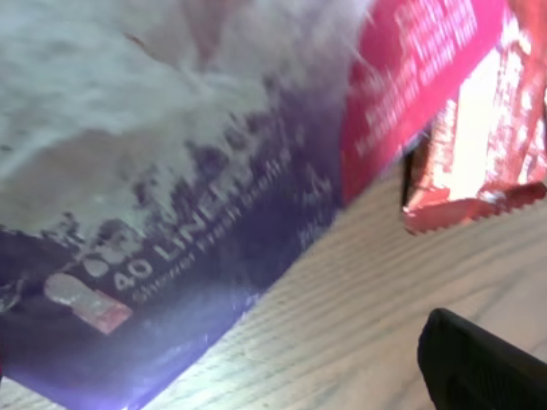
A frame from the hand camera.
(1) If the camera pans left, will the red bar at (491,112) drift toward the middle of the frame? Return JSON.
Solution: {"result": "no"}
(2) If the red bar at (491,112) were pushed directly toward the centre of the photo, which way would it move in the image, right or left? Return JSON.
Solution: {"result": "left"}
(3) If they were matching objects, which would take up fewer pixels in this wrist-camera shot, the red bar at (491,112) or the packet at (143,137)? Return JSON.
Solution: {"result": "the red bar"}
